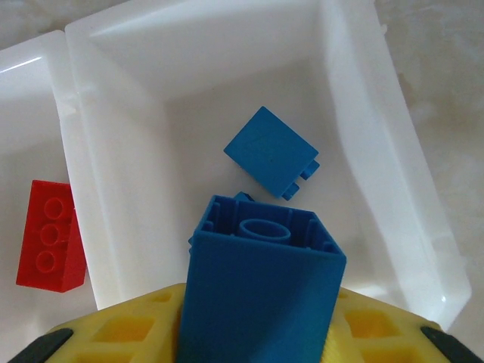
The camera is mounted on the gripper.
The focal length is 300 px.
Input: If the robot kept only the right half of the image, would the chunky red plastic brick @ (53, 260) still be visible?
Output: no
Input: Is a leftward sweep from the image centre the one that risks meeting the chunky red plastic brick @ (53, 260)?
Output: yes
Input: With fake shallow focus locked on the nearest part of the scene, which of the blue lego @ (266, 268) or the chunky red plastic brick @ (53, 260) would look crisper?
Output: the blue lego
Input: If the camera rolled a full turn around its lens axis, which side of the image would the white plastic three-bin tray @ (148, 85) be on, left or right?
Output: left
